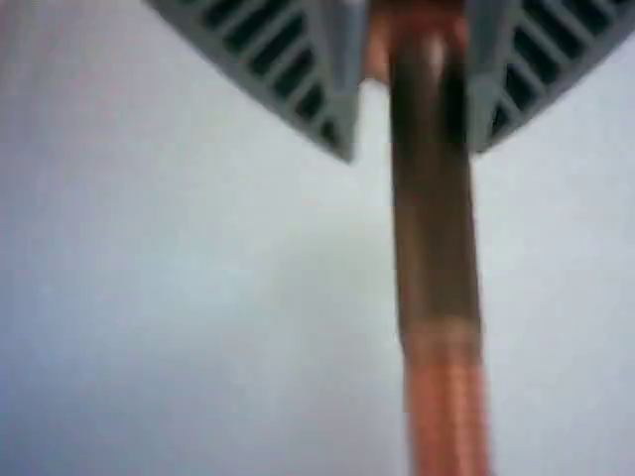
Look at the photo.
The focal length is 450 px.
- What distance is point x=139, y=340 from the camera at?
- 19.2 centimeters
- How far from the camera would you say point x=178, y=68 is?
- 15.0 centimeters
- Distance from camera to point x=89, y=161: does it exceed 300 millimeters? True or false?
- false
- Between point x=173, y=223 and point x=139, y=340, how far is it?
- 5.7 centimeters
